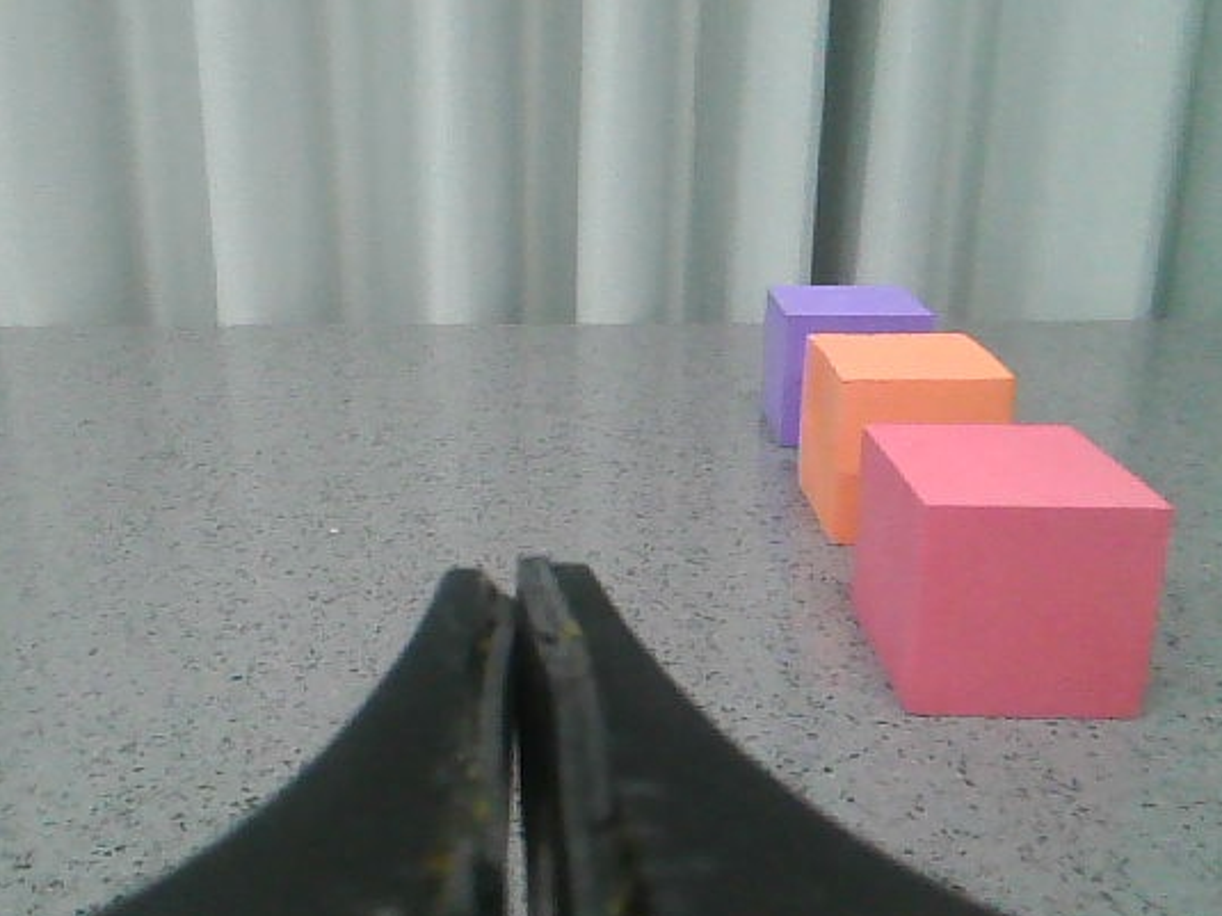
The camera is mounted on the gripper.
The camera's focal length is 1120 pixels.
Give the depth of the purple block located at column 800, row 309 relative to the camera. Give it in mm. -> 481 millimeters
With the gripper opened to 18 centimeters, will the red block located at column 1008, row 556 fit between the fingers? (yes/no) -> Yes
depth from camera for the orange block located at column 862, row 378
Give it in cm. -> 38 centimeters
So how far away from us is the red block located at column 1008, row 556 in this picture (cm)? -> 28 centimeters
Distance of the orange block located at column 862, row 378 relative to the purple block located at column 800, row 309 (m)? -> 0.11 meters
